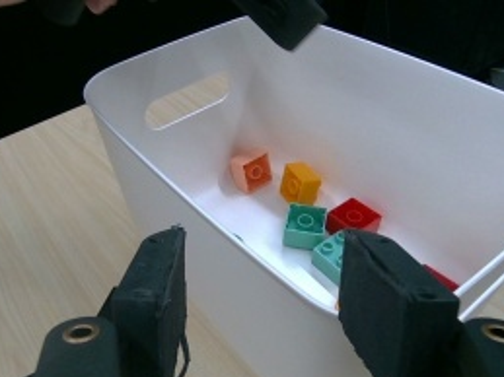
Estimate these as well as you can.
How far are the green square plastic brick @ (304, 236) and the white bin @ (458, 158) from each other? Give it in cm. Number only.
12.2
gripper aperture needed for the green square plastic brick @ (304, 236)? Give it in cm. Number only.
3.0
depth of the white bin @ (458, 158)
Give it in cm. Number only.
27.2
